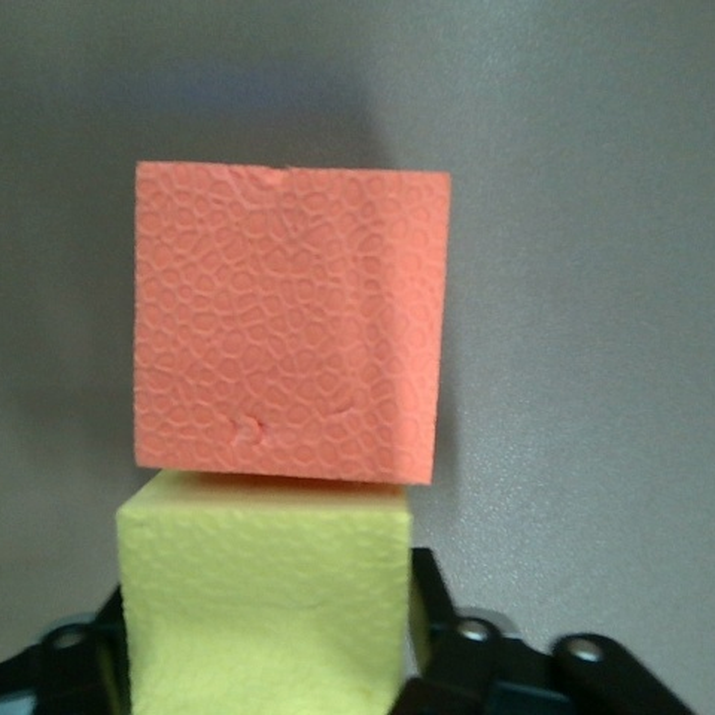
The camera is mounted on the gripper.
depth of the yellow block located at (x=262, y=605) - 4.5 inches
